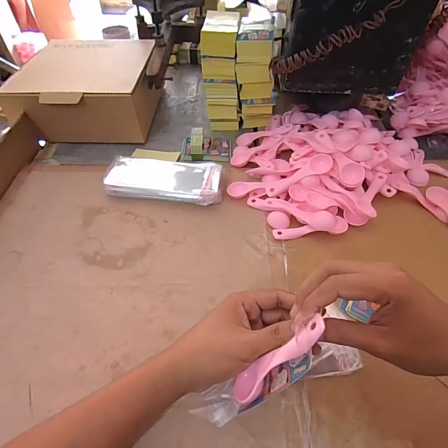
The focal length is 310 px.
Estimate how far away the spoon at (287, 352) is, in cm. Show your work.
Opposite edges: (234, 398), (323, 318)
True span parallel to the image plane ~ 10.3 cm
Span in pixels = sqrt((323 - 234)**2 + (398 - 318)**2) = 120 px
Distance from the camera = focal length * true span / span in pixels = 310 * 10.3 / 120 = 26.6 cm
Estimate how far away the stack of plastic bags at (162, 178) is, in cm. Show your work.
Opposite edges: (103, 179), (222, 187)
True span parallel to the image plane ~ 20.1 cm
Span in pixels = sqrt((222 - 103)**2 + (187 - 179)**2) = 119 px
Distance from the camera = focal length * true span / span in pixels = 310 * 20.1 / 119 = 52.4 cm
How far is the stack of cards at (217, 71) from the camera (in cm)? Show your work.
Opposite edges: (220, 11), (219, 131)
True span parallel to the image plane ~ 23.6 cm
Span in pixels = sqrt((220 - 219)**2 + (131 - 11)**2) = 120 px
Distance from the camera = focal length * true span / span in pixels = 310 * 23.6 / 120 = 61.0 cm
